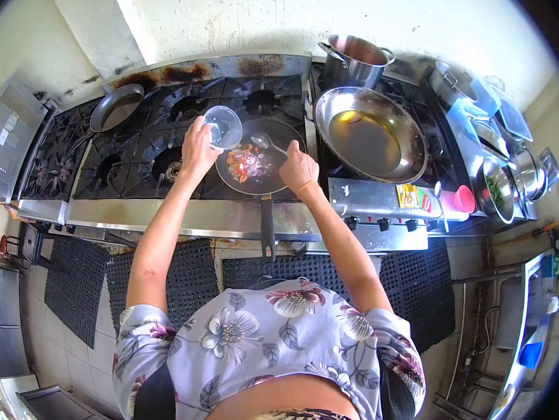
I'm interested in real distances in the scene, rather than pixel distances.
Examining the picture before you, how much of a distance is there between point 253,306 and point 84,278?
1999 mm

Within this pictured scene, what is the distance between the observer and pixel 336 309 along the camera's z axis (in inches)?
9.14

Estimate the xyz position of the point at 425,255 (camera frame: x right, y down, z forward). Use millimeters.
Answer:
(1174, 344, 1406)

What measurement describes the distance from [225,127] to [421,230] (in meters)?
1.006

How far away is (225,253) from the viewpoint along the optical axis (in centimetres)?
135.8

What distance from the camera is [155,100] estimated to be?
737mm

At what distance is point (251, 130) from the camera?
63.9cm

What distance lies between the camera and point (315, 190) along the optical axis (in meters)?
0.399

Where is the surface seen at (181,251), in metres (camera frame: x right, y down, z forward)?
(-0.659, 0.279, 1.336)

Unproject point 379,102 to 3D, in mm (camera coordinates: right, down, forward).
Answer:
(371, -392, 658)

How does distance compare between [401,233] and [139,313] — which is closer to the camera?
[139,313]

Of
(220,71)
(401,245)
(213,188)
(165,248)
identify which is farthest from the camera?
(401,245)

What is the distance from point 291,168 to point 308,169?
3.3 cm

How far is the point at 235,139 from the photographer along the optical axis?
20.50 inches

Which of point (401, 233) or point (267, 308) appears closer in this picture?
point (267, 308)

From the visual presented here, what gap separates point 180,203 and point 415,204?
66.7 cm

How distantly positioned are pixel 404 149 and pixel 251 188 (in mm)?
532

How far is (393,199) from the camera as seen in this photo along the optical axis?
1.993 feet

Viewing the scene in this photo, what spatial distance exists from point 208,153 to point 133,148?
0.494m

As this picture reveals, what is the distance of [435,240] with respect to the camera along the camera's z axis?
4.777 ft

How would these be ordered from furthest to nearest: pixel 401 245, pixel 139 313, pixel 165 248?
pixel 401 245
pixel 165 248
pixel 139 313

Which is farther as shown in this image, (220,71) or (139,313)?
(220,71)

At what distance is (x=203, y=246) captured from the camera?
1.346 meters
